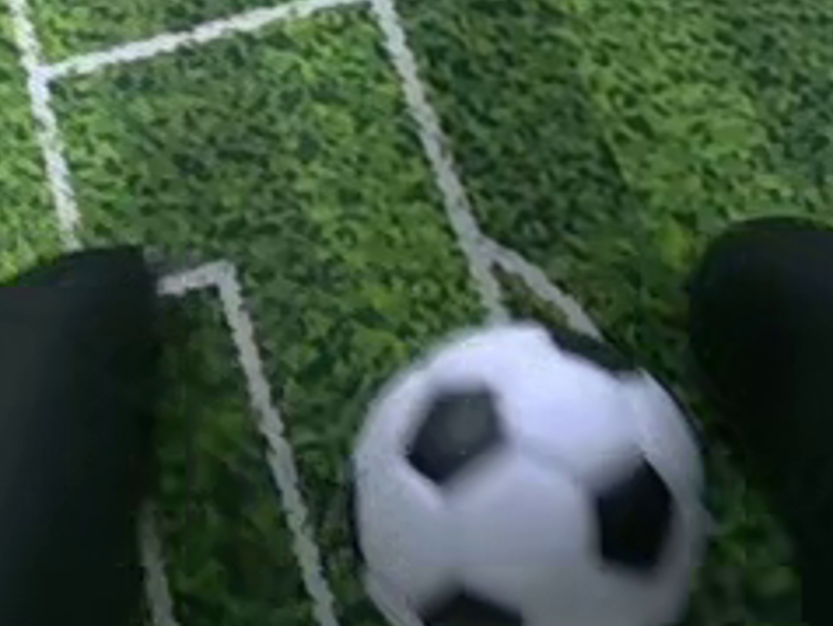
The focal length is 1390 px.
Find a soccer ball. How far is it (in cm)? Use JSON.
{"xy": [530, 480], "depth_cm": 8.8}
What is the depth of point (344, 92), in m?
0.113
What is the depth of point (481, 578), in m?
0.088
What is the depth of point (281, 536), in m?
0.098
